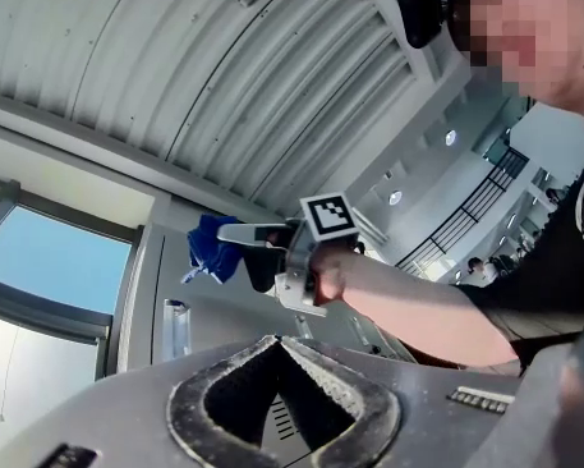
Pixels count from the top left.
closer one? the surface at (380, 90) / the surface at (417, 329)
Format: JSON -> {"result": "surface at (417, 329)"}
closer one? the cloth at pixel (207, 243) / the surface at (399, 232)
Format: JSON -> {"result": "cloth at pixel (207, 243)"}
closer one? the surface at (239, 154) / the surface at (265, 258)
Format: JSON -> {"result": "surface at (265, 258)"}
How much distance separates the camera from the surface at (265, 145) (m)? Format: JSON -> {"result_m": 1.35}
what is distance of the surface at (274, 110) to the camera
In m, please. Format: JSON -> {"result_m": 1.21}
How much distance lies between the cloth at pixel (207, 243) and the surface at (265, 145), point to point (m)? Format: JSON -> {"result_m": 1.29}
